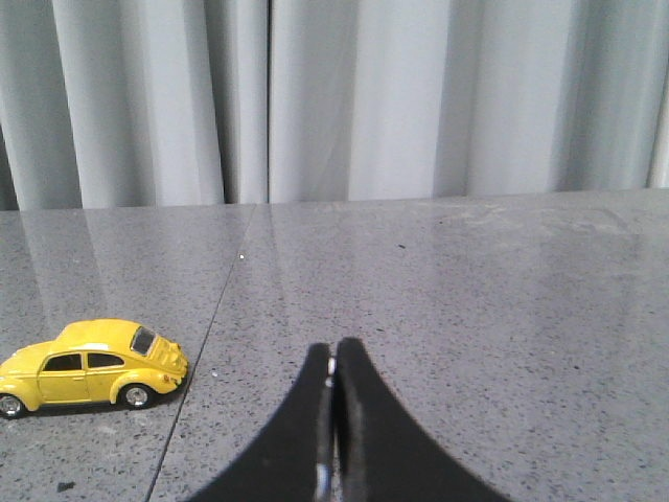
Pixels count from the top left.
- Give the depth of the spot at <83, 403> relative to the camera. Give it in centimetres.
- 28.9 centimetres
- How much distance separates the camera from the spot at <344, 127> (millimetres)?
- 708 millimetres
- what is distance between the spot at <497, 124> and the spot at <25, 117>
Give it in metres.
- 0.627 metres
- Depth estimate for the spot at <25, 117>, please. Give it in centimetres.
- 67.8 centimetres
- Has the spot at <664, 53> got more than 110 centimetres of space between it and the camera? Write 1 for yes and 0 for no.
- 0
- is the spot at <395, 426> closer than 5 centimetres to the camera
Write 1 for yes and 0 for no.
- 0
